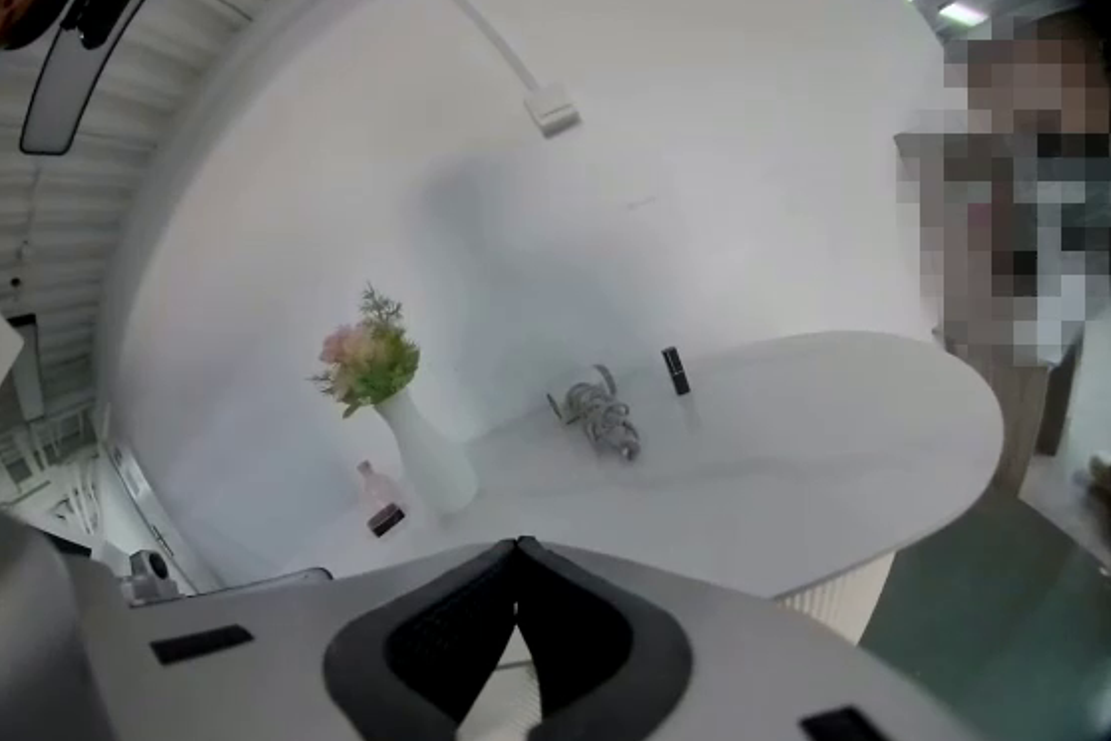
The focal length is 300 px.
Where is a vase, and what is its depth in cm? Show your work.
Position in the image: (439, 473)
Endpoints: (400, 393), (458, 509)
Span in the image = √((458 − 400)² + (509 − 393)²) = 130 px
Actual span ≈ 18.8 cm
Depth = focal length × actual span ÷ span in the image = 300 × 18.8 ÷ 130 = 43.4 cm
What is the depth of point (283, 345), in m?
0.742
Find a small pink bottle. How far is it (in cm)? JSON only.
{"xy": [383, 494], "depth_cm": 58.2}
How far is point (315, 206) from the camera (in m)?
0.617
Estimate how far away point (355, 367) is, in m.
0.335
